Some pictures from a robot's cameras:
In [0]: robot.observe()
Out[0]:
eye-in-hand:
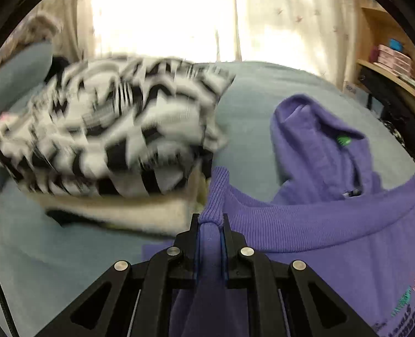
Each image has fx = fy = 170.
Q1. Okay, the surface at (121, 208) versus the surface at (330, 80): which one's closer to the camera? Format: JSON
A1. {"result": "surface at (121, 208)"}

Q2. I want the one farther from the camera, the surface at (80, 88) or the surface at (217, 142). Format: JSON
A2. {"result": "surface at (80, 88)"}

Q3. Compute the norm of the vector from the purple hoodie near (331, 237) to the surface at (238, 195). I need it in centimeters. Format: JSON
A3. {"result_cm": 11.2}

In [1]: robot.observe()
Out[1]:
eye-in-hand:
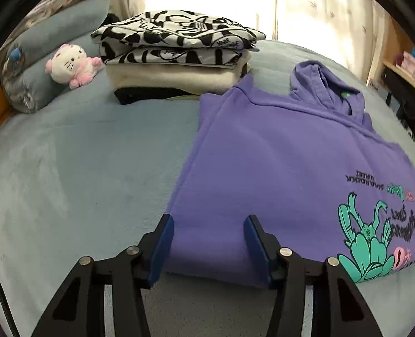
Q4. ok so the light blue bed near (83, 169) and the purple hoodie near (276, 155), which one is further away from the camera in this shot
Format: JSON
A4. {"result": "light blue bed"}

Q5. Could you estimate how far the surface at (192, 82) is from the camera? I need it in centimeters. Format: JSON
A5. {"result_cm": 25.4}

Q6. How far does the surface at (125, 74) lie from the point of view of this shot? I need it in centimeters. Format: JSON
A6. {"result_cm": 25.8}

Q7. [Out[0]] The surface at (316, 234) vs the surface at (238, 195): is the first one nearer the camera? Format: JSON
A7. {"result": true}

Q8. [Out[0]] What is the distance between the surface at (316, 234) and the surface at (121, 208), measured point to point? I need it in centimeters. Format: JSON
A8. {"result_cm": 19.0}

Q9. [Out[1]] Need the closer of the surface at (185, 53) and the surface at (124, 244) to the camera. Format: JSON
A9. {"result": "surface at (124, 244)"}

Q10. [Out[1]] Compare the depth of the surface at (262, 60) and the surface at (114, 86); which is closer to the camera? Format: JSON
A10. {"result": "surface at (114, 86)"}

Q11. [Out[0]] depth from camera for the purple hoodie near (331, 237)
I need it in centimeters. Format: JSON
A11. {"result_cm": 12.0}

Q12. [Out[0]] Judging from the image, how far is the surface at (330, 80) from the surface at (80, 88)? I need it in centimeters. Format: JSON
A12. {"result_cm": 131.5}

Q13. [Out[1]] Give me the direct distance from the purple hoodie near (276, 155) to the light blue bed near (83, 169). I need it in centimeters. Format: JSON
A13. {"result_cm": 22.8}

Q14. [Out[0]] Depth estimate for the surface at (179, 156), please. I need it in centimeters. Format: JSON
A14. {"result_cm": 11.4}

